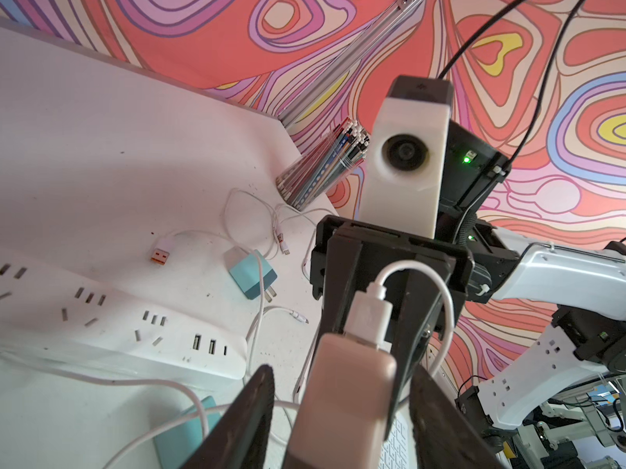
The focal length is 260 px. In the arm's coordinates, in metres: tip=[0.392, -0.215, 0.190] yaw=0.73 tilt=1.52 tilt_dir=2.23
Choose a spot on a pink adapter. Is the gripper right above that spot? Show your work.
Pink adapter: pixel (343, 402)
Where the gripper would land: (339, 378)
Gap right in the image ~ -0.004 m
Gap up in the image ~ -0.010 m
Image right, in the arm's axes = (cos(yaw), sin(yaw)) = (cos(0.73), sin(0.73)) = (0.745, 0.667)
Image up, in the arm's axes = (-sin(yaw), cos(yaw)) = (-0.667, 0.745)
Move = gap right * image right + gap up * image up = -0.004 * (0.745, 0.667) + (-0.010) * (-0.667, 0.745) = (0.004, -0.010) m
Goal = tip + move = (0.392, -0.215) + (0.004, -0.010) = (0.396, -0.225) m
Length of the move = sqrt(0.004**2 + (-0.010)**2) = 0.011 m
Lined up (within 0.02 m)? 0.011 < 0.02, so yes
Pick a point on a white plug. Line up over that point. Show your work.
White plug: pixel (368, 316)
Where the gripper would land: (339, 378)
Gap right in the image ~ -0.006 m, ignoring height (the point only appears right of the landing spot because of the viewpoint)
Gap up in the image ~ 0.012 m
Image right, in the arm's axes = (cos(yaw), sin(yaw)) = (cos(0.73), sin(0.73)) = (0.745, 0.667)
Image up, in the arm's axes = (-sin(yaw), cos(yaw)) = (-0.667, 0.745)
Move = gap right * image right + gap up * image up = -0.006 * (0.745, 0.667) + 0.012 * (-0.667, 0.745) = (-0.012, 0.005) m
Goal = tip + move = (0.392, -0.215) + (-0.012, 0.005) = (0.380, -0.210) m
Length of the move = sqrt((-0.012)**2 + 0.005**2) = 0.013 m
Lined up to begin with (within 0.02 m)? 0.013 < 0.02, so yes
